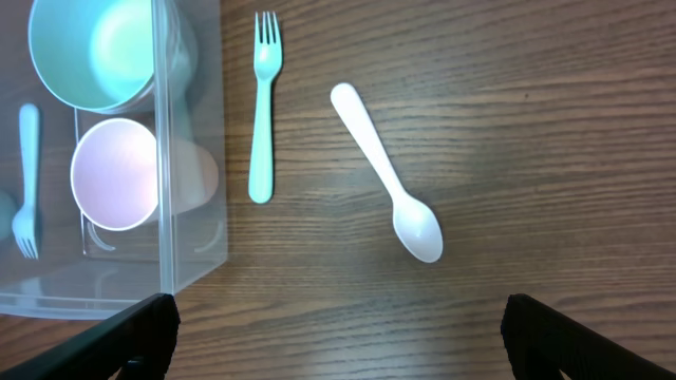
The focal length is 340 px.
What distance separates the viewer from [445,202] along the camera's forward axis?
273 mm

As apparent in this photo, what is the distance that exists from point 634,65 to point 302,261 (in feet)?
0.96

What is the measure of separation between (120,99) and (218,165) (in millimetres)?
104

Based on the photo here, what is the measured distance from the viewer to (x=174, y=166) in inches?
8.55

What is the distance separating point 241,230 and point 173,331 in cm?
21.7

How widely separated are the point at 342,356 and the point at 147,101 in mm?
263

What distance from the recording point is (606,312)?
0.25 metres

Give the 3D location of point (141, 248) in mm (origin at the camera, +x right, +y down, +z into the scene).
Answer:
(-187, 58, 329)

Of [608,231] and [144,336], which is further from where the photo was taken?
[608,231]

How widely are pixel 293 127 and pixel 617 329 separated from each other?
0.29 m

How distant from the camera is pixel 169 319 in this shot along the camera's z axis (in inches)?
3.64

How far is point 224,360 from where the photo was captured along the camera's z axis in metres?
0.32

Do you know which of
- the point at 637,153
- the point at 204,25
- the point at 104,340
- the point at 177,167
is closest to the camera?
the point at 104,340

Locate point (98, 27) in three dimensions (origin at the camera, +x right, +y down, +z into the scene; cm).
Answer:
(-20.9, -14.2, 30.0)

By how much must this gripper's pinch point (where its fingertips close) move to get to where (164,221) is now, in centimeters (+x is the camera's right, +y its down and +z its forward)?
(-10.7, -1.4, 11.9)

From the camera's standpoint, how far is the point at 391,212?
28.2 cm

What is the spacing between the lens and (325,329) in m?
0.30

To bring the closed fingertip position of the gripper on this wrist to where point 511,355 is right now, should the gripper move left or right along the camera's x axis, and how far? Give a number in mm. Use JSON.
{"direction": "right", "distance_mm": 48}

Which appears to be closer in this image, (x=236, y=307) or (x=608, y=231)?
(x=608, y=231)

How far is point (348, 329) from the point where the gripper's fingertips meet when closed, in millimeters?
215

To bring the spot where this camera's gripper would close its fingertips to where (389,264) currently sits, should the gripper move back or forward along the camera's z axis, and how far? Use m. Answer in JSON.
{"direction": "forward", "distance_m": 0.189}

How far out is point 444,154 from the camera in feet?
0.89

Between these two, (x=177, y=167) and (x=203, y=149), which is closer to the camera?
(x=177, y=167)

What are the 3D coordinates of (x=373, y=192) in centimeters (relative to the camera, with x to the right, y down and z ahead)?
(3.2, 0.3, 28.4)

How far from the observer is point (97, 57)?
11.93 inches

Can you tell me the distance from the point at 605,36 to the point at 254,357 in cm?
38.4

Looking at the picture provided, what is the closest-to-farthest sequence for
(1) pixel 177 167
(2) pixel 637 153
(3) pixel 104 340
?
(3) pixel 104 340 < (1) pixel 177 167 < (2) pixel 637 153
